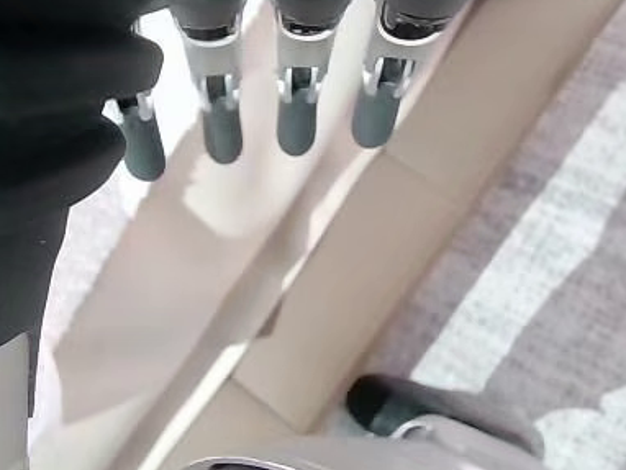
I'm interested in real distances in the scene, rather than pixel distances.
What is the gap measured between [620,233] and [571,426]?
0.207m

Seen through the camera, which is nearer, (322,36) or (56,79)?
(56,79)

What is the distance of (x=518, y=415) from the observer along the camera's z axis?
57.4 centimetres

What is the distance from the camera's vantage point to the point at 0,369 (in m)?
0.072

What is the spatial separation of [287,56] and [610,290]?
0.523m

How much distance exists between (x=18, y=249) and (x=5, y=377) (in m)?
0.023

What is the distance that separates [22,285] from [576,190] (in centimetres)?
62.4

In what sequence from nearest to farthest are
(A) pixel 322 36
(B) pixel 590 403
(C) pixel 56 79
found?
(C) pixel 56 79
(A) pixel 322 36
(B) pixel 590 403

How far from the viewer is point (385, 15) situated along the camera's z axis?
0.138 metres

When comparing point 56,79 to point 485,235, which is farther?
point 485,235

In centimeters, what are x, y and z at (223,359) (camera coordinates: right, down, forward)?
(-8.5, 11.9, 48.4)

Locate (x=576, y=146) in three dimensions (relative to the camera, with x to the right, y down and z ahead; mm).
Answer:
(280, -95, 606)

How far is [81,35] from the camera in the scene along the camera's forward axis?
55 millimetres

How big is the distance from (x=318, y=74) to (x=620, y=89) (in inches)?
21.04

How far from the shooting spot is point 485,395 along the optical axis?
0.582 m

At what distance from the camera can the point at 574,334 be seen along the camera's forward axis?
0.581 meters

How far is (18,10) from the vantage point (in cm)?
4.8

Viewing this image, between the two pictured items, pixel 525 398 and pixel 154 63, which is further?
pixel 525 398

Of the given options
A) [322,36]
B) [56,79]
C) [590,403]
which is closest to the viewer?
[56,79]

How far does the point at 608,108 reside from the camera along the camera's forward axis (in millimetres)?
607

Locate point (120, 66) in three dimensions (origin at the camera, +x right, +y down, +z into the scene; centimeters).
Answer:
(-2.3, -2.1, 6.1)

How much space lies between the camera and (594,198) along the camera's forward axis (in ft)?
1.966
